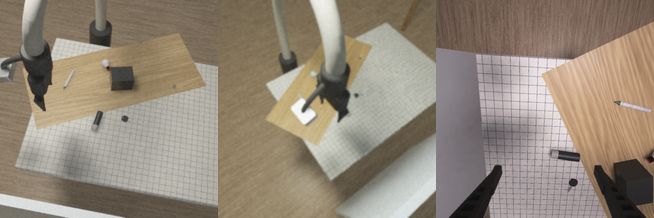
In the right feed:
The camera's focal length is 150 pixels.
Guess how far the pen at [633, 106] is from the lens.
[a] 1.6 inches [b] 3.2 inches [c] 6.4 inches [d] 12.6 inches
[d] 12.6 inches
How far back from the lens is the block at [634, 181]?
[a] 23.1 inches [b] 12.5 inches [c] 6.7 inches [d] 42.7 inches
[b] 12.5 inches
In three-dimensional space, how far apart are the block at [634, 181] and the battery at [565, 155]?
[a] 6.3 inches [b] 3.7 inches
[a] 6.3 inches
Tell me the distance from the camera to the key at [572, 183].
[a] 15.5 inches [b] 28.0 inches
[a] 15.5 inches
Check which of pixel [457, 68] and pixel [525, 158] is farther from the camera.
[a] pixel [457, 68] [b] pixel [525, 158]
[a] pixel [457, 68]
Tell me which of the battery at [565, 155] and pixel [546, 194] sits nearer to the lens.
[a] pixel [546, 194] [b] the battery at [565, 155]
[b] the battery at [565, 155]
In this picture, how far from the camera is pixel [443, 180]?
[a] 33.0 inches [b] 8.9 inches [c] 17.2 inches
[c] 17.2 inches
